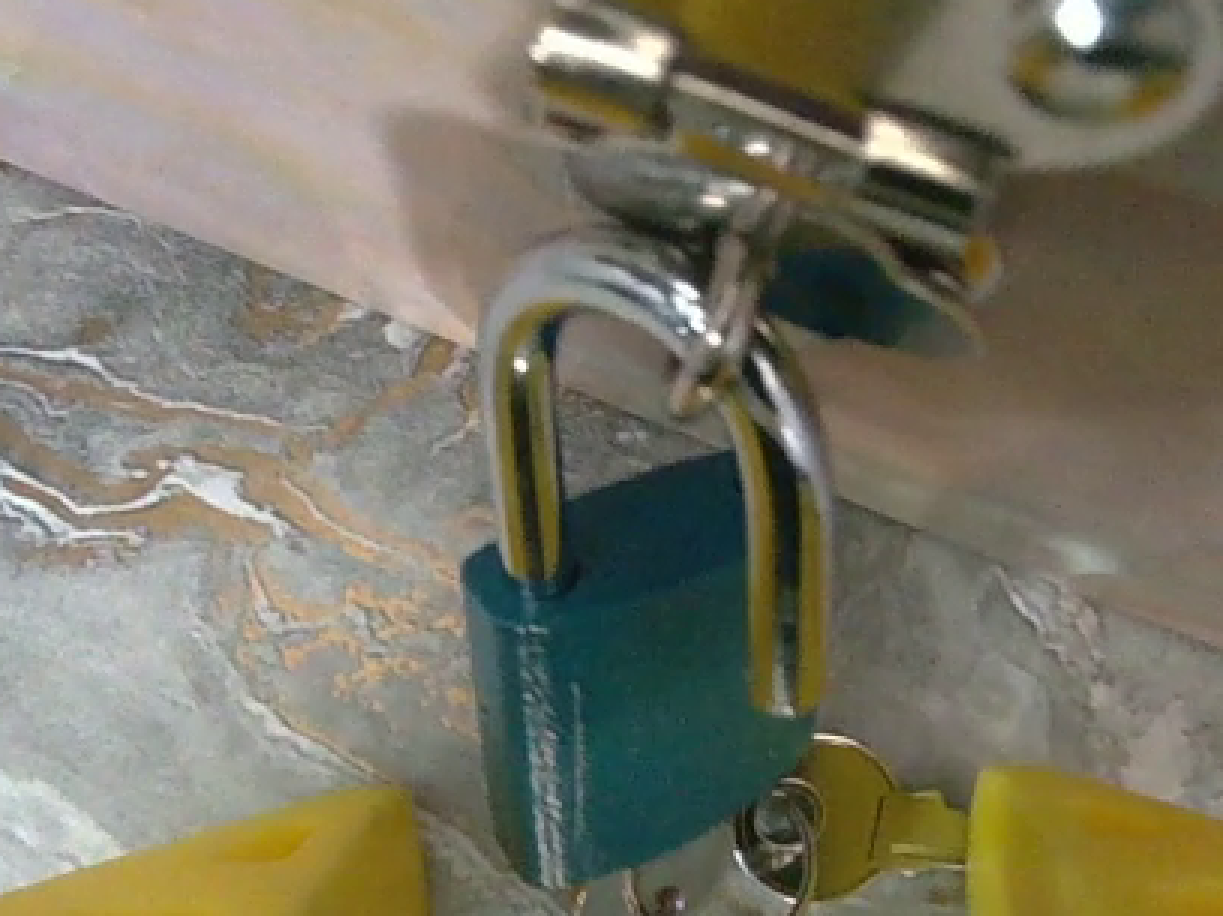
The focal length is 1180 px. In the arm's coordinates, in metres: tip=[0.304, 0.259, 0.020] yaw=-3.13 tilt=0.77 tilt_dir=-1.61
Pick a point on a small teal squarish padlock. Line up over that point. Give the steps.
Small teal squarish padlock: at (617, 692)
Going straight down, the gripper lands at: (693, 832)
Offset right in the picture ≈ -0.005 m
Offset up in the picture ≈ 0.009 m
Picture right, in the arm's axes = (cos(yaw), sin(yaw)) = (cos(-3.13), sin(-3.13)) = (-1.000, -0.012)
Picture up, in the arm's axes = (-sin(yaw), cos(yaw)) = (0.012, -1.000)
Move = offset right * picture right + offset up * picture up = -0.005 * (-1.000, -0.012) + 0.009 * (0.012, -1.000) = (0.005, -0.009) m
Target = tip + move = (0.304, 0.259) + (0.005, -0.009) = (0.309, 0.250) m
Length of the move = sqrt(0.005^2 + (-0.009)^2) = 0.010 m
Already lined up (within 0.02 m)? 0.010 < 0.02, so yes
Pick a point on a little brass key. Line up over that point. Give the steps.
Little brass key: at (872, 809)
Going straight down, the gripper lands at: (693, 832)
Offset right in the picture ≈ 0.016 m
Offset up in the picture ≈ 0.001 m
Picture right, in the arm's axes = (cos(yaw), sin(yaw)) = (cos(-3.13), sin(-3.13)) = (-1.000, -0.012)
Picture up, in the arm's axes = (-sin(yaw), cos(yaw)) = (0.012, -1.000)
Move = offset right * picture right + offset up * picture up = 0.016 * (-1.000, -0.012) + 0.001 * (0.012, -1.000) = (-0.016, -0.001) m
Target = tip + move = (0.304, 0.259) + (-0.016, -0.001) = (0.288, 0.258) m
Length of the move = sqrt((-0.016)^2 + (-0.001)^2) = 0.016 m
Already lined up (within 0.02 m)? 0.016 < 0.02, so yes
